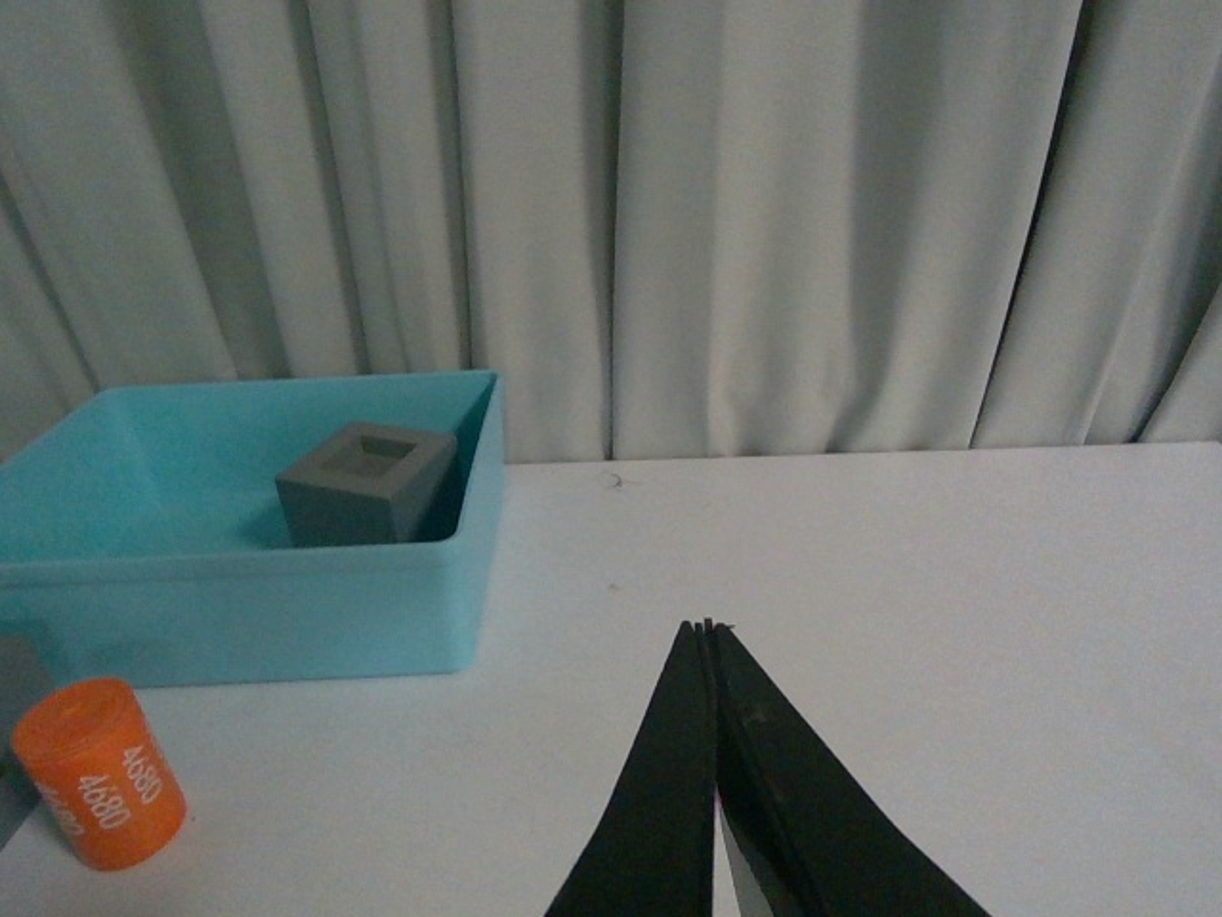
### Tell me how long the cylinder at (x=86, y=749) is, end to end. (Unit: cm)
About 9.0 centimetres, I think.

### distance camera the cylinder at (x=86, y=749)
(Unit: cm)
Roughly 32.0 centimetres from the viewpoint.

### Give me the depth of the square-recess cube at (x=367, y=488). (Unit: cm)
48.6 centimetres.

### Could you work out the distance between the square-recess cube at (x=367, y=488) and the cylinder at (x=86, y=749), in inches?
The distance is about 8.2 inches.

